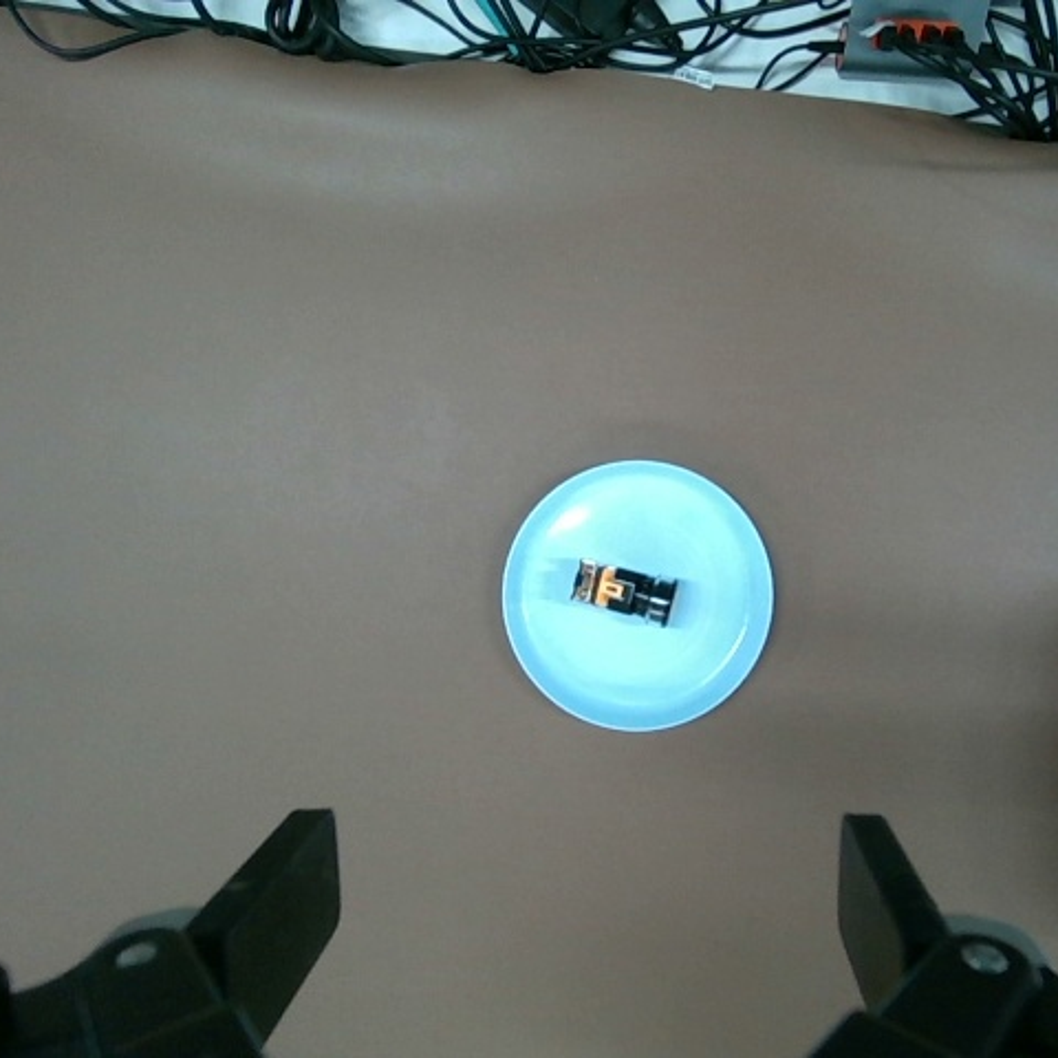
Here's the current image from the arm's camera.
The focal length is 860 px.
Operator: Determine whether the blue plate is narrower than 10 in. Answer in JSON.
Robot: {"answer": true}
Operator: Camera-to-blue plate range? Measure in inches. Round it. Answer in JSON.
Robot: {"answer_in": 24}
